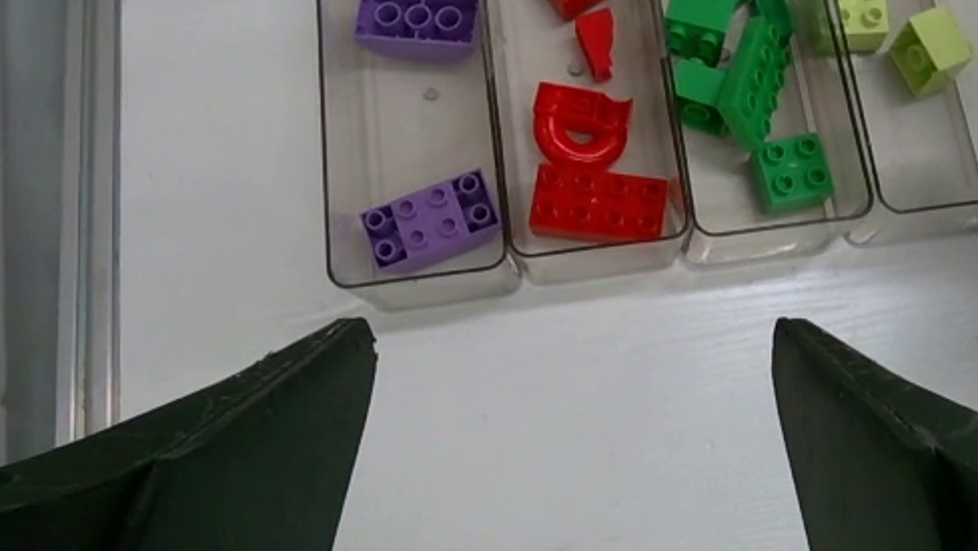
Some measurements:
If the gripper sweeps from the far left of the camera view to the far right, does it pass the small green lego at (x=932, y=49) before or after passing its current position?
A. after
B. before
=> A.
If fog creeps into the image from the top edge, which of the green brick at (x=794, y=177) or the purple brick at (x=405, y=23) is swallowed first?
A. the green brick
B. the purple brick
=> B.
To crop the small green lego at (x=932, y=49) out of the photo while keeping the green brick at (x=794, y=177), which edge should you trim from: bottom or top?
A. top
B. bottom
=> A.
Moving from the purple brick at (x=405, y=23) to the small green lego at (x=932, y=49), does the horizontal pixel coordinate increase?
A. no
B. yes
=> B.
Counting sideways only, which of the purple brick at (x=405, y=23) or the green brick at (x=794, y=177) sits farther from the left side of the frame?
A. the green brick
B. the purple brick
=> A.
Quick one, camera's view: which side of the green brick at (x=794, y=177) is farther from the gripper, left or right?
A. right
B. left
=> A.
